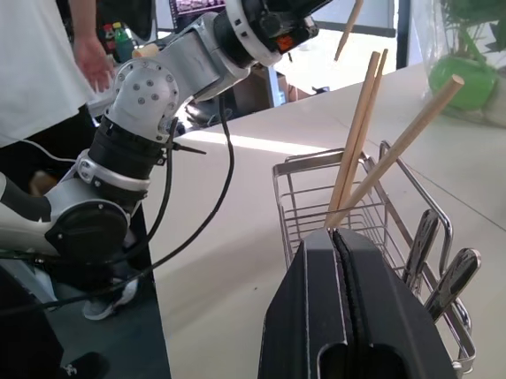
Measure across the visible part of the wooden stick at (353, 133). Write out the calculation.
Real size ≈ 13.6 cm
Edges: (332, 210), (377, 52)
Size in pixels = √((377 − 332)² + (210 − 52)²) = 164 px
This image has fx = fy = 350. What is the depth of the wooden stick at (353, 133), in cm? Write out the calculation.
Distance = focal length × real size ÷ size in pixels = 350 × 13.6 ÷ 164 = 29.0 cm
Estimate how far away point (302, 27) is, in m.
0.27
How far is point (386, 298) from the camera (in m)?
0.07
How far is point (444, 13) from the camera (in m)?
0.54
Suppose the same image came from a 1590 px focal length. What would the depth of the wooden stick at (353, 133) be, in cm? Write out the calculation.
Distance = focal length × real size ÷ size in pixels = 1590 × 13.6 ÷ 164 = 131.9 cm
